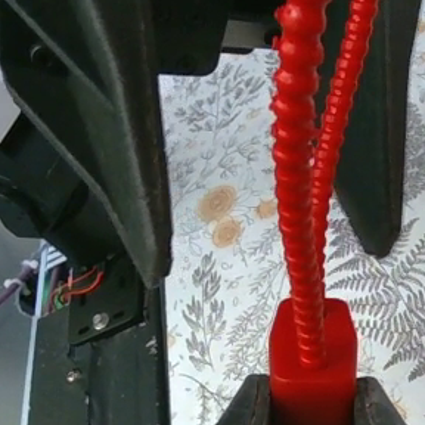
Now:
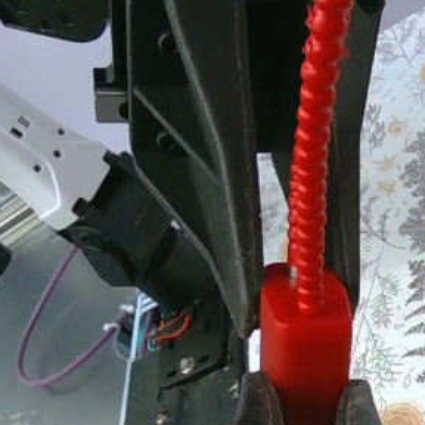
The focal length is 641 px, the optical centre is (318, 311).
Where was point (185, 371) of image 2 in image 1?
[98, 327]
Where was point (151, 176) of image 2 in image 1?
moved
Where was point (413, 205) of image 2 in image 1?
hidden
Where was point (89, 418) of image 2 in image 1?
out of view
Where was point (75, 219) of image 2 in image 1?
out of view
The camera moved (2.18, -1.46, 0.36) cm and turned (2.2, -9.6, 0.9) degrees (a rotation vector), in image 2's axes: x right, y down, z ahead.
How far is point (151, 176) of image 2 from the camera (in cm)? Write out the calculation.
Same point in image 1: it moved, so can't triangulate
Depth ≈ 18.9 cm
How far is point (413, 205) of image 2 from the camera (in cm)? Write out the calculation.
Same point in image 1: hidden, so can't triangulate
Depth ≈ 51.5 cm
